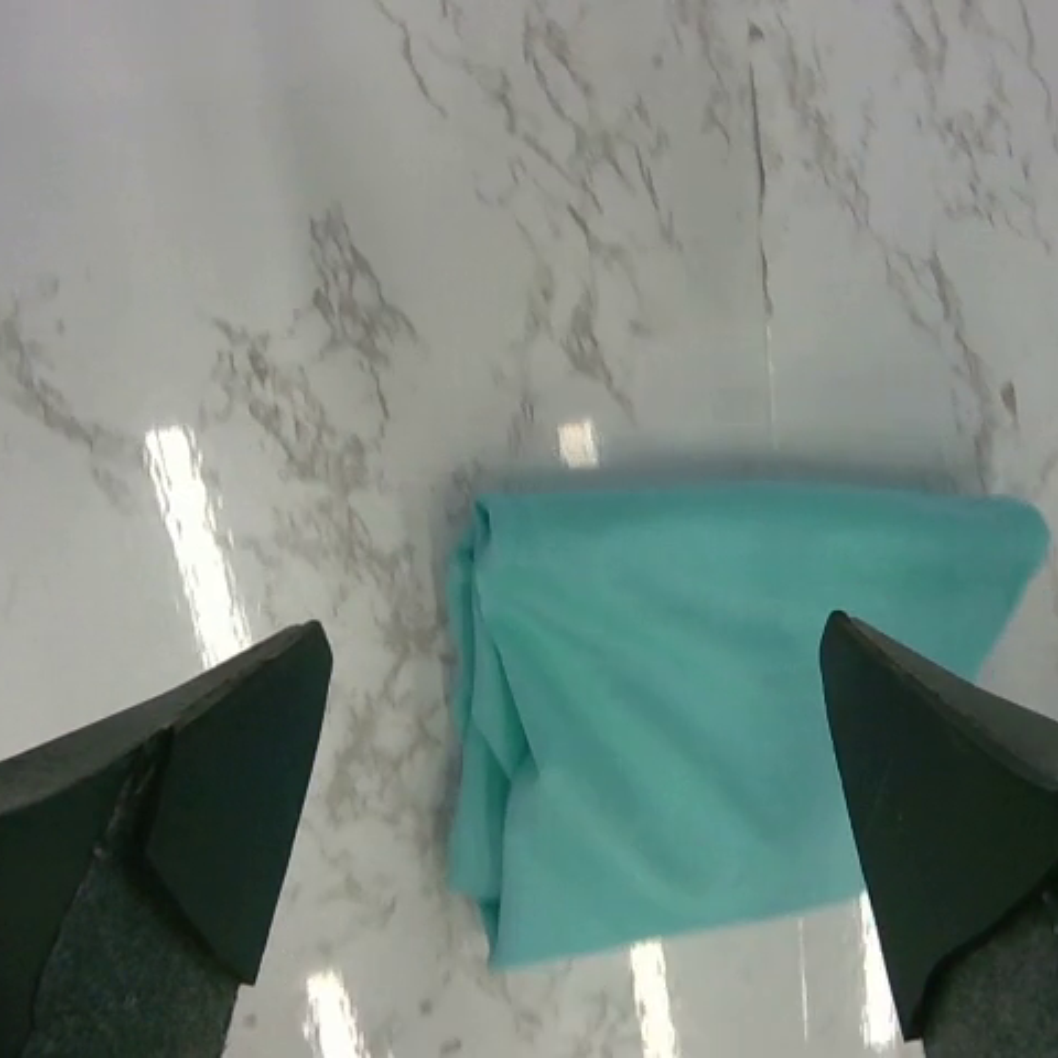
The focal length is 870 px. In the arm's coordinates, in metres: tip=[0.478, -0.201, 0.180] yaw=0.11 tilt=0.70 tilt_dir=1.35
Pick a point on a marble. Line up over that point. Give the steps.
Marble: at (239, 281)
Going straight down, the gripper lands at: (450, 484)
Offset right in the image ≈ -0.066 m
Offset up in the image ≈ 0.070 m
Image right, in the arm's axes = (cos(yaw), sin(yaw)) = (cos(0.11), sin(0.11)) = (0.994, 0.110)
Image up, in the arm's axes = (-sin(yaw), cos(yaw)) = (-0.110, 0.994)
Move = offset right × image right + offset up × image up = -0.066 × (0.994, 0.110) + 0.070 × (-0.110, 0.994) = (-0.073, 0.062) m
Goal = tip + move = (0.478, -0.201) + (-0.073, 0.062) = (0.405, -0.139) m
Distance to move = √((-0.073)² + 0.062²) = 0.096 m
Lined up before moving (within 0.02 m)? 0.096 ≥ 0.02, so no
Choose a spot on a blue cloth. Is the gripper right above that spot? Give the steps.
Blue cloth: at (649, 772)
Going straight down, the gripper lands at: (450, 484)
Offset right in the image ≈ 0.065 m
Offset up in the image ≈ -0.106 m
Image right, in the arm's axes = (cos(yaw), sin(yaw)) = (cos(0.11), sin(0.11)) = (0.994, 0.110)
Image up, in the arm's axes = (-sin(yaw), cos(yaw)) = (-0.110, 0.994)
Move = offset right × image right + offset up × image up = 0.065 × (0.994, 0.110) + (-0.106) × (-0.110, 0.994) = (0.076, -0.098) m
Goal = tip + move = (0.478, -0.201) + (0.076, -0.098) = (0.554, -0.299) m
Distance to move = √(0.076² + (-0.098)²) = 0.124 m
Lined up (within 0.02 m)? 0.124 ≥ 0.02, so no
